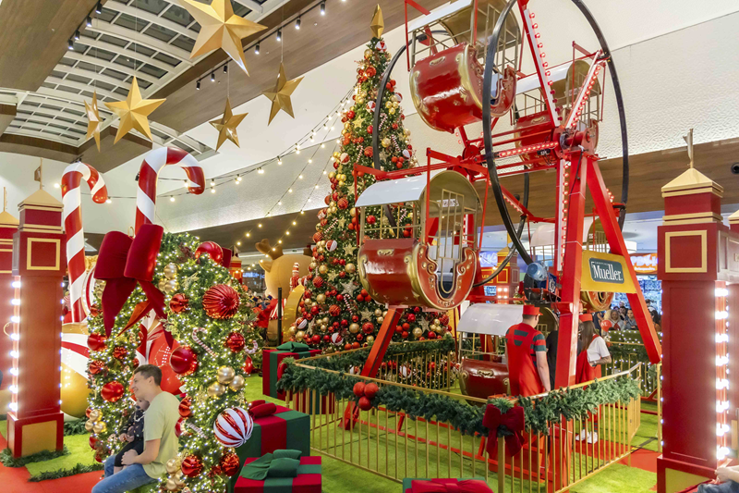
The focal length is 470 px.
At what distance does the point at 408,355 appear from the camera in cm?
681

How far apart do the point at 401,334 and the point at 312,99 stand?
22.3 feet

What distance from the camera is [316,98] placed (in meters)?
11.4

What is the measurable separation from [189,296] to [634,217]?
7.88 meters

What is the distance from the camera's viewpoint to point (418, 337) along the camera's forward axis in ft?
23.9

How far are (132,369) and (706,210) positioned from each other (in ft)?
15.5

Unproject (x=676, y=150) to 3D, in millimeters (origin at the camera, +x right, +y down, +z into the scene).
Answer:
(4459, -1395, 6770)

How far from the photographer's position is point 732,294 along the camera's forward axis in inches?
167

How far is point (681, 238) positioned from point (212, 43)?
17.0ft

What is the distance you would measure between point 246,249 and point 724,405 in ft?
54.8

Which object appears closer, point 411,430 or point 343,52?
point 411,430

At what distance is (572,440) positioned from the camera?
3.83m

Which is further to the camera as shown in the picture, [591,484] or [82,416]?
[82,416]

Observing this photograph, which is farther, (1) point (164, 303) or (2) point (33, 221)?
(2) point (33, 221)

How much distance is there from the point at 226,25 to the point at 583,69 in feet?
14.2

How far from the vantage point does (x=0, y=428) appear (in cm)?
593

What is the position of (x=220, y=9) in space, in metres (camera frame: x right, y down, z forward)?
(-1.65, -2.62, 5.16)

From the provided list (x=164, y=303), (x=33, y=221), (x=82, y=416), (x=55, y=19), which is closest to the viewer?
(x=164, y=303)

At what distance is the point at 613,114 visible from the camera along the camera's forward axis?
767 cm

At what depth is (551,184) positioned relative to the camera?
26.4 ft

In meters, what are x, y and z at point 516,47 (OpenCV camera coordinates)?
(1.53, -2.06, 4.83)

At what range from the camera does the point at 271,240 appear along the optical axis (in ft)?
50.9

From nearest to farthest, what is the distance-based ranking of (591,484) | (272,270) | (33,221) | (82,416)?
1. (591,484)
2. (33,221)
3. (82,416)
4. (272,270)
